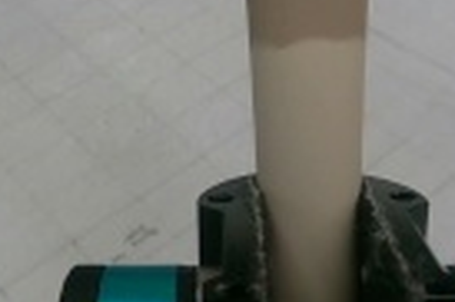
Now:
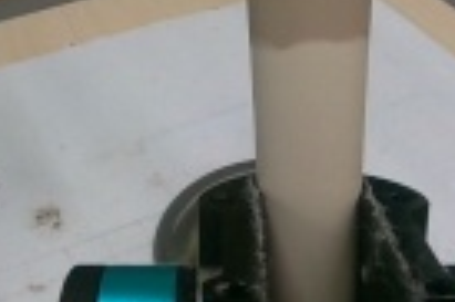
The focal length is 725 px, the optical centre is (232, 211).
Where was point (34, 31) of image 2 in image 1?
out of view
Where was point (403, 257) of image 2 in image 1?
on the gripper
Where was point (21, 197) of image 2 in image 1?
out of view
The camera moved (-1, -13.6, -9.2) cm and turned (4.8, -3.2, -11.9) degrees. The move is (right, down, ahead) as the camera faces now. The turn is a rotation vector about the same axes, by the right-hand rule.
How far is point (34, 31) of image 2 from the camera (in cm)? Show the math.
In image 1: out of view, so can't triangulate
Depth ≈ 63.2 cm
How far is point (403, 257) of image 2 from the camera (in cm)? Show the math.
In image 1: it moves with the camera, so can't triangulate
Depth ≈ 8.0 cm
